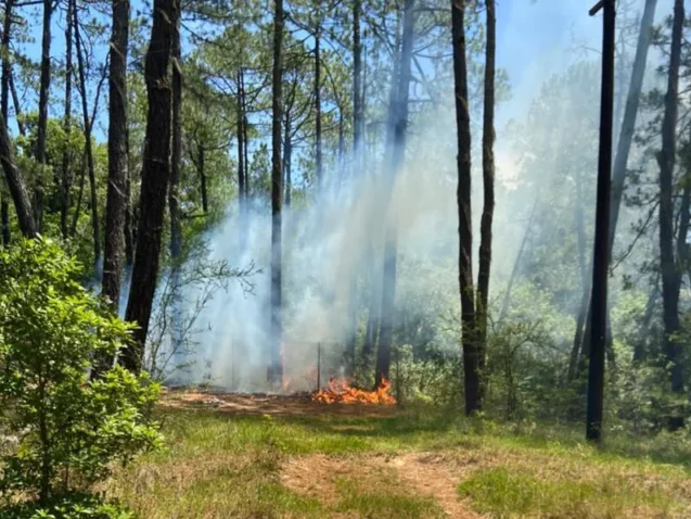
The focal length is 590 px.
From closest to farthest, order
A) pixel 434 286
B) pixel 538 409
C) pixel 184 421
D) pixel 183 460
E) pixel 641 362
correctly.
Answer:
pixel 183 460 → pixel 184 421 → pixel 538 409 → pixel 641 362 → pixel 434 286

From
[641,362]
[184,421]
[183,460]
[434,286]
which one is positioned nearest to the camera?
[183,460]

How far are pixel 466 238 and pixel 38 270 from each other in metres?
9.24

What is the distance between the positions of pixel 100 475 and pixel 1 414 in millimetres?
748

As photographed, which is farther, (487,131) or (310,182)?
(310,182)

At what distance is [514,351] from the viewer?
1089 centimetres

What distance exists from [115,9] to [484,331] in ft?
27.4

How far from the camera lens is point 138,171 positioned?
27.3 meters

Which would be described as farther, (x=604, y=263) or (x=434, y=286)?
(x=434, y=286)

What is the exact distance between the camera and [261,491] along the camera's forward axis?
4.89 m

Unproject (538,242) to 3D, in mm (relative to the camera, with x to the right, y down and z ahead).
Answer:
(10188, -886, 30804)

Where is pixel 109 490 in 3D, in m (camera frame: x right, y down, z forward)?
(-1.74, 1.70, 4.46)

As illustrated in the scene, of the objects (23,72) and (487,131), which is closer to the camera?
(487,131)

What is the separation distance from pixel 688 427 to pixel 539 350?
5.22 metres

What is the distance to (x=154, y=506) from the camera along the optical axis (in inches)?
164

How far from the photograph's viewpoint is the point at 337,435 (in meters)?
8.52

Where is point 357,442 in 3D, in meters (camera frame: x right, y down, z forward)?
(0.16, 2.37, 7.68)

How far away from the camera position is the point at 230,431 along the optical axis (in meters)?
7.68

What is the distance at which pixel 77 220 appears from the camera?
98.6ft

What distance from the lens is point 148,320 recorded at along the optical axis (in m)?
6.54

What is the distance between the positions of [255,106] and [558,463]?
2069cm

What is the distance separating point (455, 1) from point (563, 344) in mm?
16360

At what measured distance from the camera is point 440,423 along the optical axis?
32.5ft
